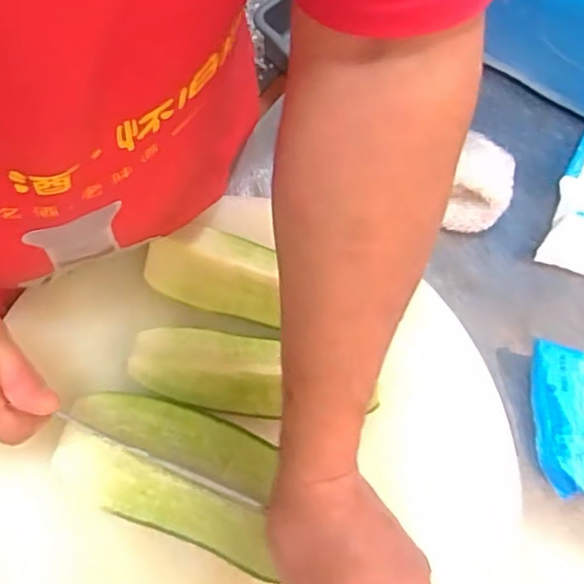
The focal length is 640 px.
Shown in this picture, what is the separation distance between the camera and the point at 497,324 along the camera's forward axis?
61.4 centimetres

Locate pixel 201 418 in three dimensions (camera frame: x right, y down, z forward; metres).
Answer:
(-0.070, 0.088, 0.480)

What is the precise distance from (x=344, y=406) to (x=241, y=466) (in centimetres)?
14.0

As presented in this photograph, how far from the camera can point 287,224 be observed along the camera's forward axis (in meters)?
0.349

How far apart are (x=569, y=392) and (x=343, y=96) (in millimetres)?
374

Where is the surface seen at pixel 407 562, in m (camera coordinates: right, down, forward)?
(0.055, 0.138, 0.382)

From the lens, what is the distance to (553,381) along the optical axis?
0.582m

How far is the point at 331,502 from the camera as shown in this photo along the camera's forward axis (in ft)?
1.212

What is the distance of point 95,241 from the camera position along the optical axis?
1.241ft

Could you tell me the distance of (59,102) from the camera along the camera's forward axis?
207 mm

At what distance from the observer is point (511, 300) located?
61.8cm

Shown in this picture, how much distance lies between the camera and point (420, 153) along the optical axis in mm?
308

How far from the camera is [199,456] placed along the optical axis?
1.540 ft

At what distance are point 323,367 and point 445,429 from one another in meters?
0.237

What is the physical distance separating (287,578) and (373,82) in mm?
265

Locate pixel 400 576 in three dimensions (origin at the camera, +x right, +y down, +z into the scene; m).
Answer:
(0.050, 0.142, 0.375)

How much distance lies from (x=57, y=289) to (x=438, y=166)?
336 mm
